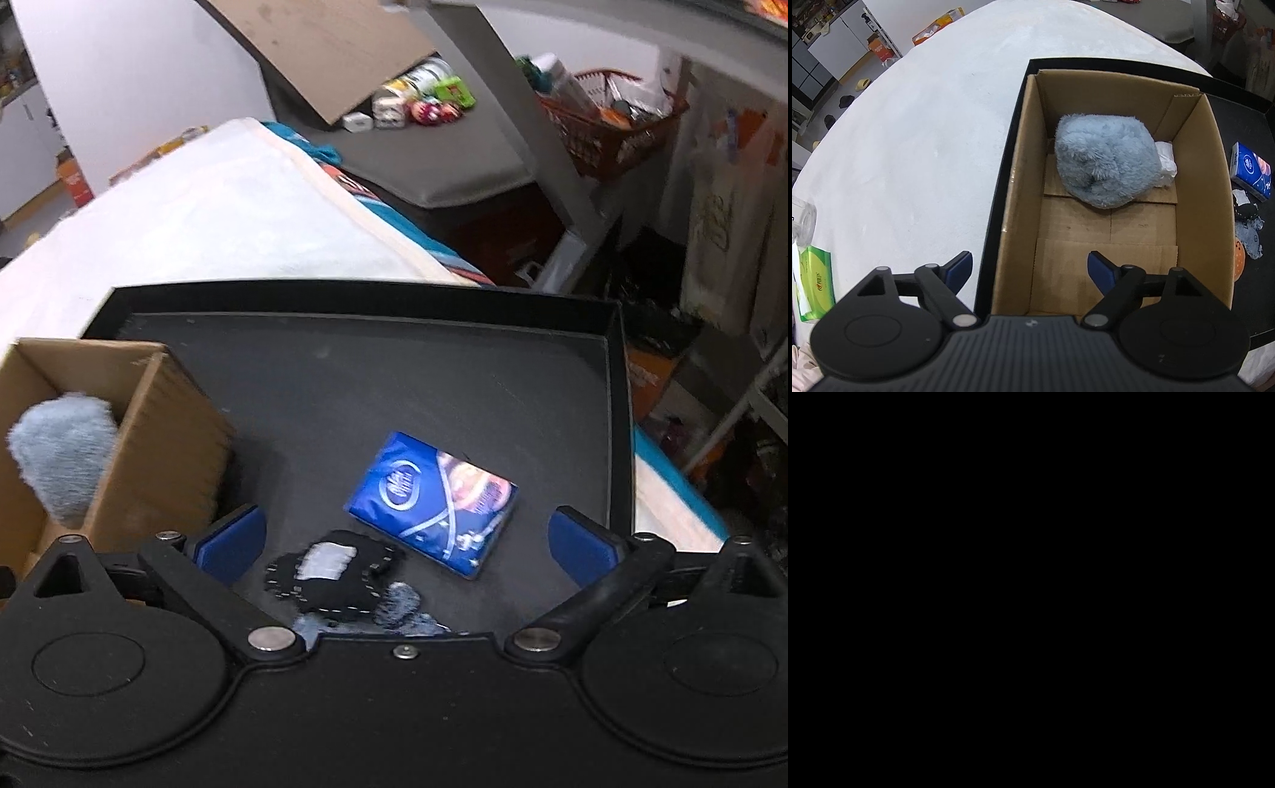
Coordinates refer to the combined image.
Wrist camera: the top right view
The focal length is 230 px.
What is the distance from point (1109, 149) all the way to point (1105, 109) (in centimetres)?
6.0

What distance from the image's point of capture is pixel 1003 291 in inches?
4.75

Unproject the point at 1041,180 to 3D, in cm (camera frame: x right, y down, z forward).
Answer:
(1.0, -2.0, 20.8)

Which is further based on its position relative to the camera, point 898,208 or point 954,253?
point 898,208

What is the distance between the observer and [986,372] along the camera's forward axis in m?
0.039

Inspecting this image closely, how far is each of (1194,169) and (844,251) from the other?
471 mm

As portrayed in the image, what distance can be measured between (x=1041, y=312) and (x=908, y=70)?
0.541 m

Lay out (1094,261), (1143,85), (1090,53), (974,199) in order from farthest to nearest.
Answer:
1. (1090,53)
2. (974,199)
3. (1143,85)
4. (1094,261)

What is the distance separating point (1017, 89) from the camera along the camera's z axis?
0.288 meters

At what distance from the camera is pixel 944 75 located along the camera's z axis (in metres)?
0.345

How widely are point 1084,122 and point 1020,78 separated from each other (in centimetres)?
19.7

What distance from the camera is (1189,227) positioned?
0.514 ft

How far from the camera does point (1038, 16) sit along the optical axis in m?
0.356

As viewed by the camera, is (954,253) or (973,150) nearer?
(954,253)

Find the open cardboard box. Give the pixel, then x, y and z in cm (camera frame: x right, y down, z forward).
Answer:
(1027, 168), at (-0.2, -2.3, 15.4)

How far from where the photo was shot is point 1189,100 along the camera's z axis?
14.0 centimetres

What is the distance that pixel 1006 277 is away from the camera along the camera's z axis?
0.125 m

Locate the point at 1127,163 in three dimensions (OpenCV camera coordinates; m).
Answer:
(0.067, -0.027, 0.142)
